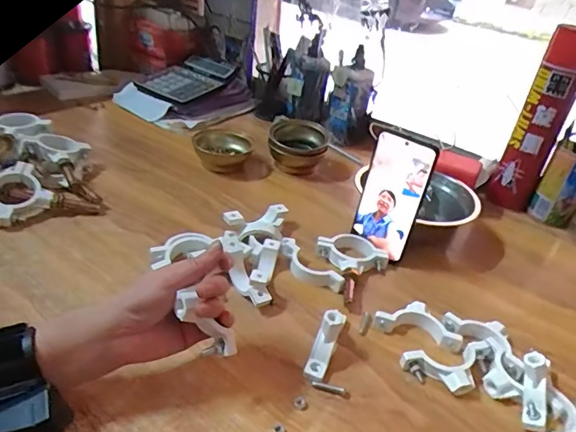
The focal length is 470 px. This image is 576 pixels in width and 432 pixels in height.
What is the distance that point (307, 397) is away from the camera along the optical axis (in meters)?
0.415

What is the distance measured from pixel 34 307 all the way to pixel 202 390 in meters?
0.198

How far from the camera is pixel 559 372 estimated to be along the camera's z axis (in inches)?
18.92

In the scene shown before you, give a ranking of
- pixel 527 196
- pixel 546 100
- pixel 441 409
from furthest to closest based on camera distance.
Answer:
1. pixel 527 196
2. pixel 546 100
3. pixel 441 409

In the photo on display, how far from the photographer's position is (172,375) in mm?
414

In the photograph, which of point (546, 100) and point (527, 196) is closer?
point (546, 100)

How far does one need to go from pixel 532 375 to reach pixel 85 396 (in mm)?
390

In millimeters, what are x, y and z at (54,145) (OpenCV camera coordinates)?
(-334, -102, 674)

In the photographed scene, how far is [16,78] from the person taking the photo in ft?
3.272

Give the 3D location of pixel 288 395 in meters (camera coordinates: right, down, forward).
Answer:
(0.001, 0.158, 0.415)

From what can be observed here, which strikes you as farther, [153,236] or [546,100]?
[546,100]

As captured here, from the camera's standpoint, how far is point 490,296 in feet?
1.888

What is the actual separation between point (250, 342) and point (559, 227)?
0.546 meters

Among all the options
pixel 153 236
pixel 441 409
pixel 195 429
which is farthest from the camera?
pixel 153 236

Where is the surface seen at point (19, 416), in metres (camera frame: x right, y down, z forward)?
(-0.181, 0.136, 0.318)

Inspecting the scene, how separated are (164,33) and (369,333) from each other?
0.780 metres

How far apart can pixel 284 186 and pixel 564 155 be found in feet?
1.398

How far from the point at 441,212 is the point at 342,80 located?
1.015 ft

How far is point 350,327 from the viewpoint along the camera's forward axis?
49.2 centimetres

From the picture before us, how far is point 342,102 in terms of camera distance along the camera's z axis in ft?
2.759

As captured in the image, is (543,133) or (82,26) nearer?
(543,133)

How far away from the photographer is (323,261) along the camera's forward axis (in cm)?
58.1

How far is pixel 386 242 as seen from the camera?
59.1cm
